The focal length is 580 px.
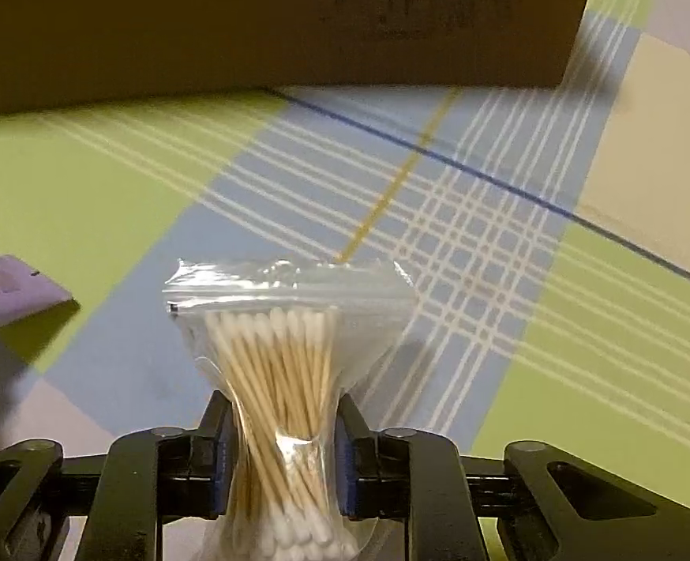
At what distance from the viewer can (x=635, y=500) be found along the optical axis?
0.243 ft

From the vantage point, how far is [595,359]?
0.692 ft

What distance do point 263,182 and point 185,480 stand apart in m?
0.179

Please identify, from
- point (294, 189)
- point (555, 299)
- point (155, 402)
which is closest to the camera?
point (155, 402)

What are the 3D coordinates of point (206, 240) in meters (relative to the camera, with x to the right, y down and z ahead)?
(-0.056, -0.016, 0.236)

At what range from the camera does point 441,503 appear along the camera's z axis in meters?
0.076

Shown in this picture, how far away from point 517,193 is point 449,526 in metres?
0.204

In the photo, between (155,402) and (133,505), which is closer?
(133,505)

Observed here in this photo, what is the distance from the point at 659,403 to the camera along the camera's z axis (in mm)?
201

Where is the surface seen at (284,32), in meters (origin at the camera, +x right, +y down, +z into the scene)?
(-0.026, -0.112, 0.251)

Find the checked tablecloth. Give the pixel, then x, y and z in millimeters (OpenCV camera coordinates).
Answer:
[638,352], at (116, 28, 212)

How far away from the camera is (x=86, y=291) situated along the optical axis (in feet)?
0.727

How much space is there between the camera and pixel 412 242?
0.238 metres

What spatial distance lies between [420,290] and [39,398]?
0.150 metres

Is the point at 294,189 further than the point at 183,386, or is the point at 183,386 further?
the point at 294,189

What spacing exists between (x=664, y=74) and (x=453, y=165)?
164 millimetres

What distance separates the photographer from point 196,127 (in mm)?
271

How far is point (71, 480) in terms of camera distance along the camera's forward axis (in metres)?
0.082
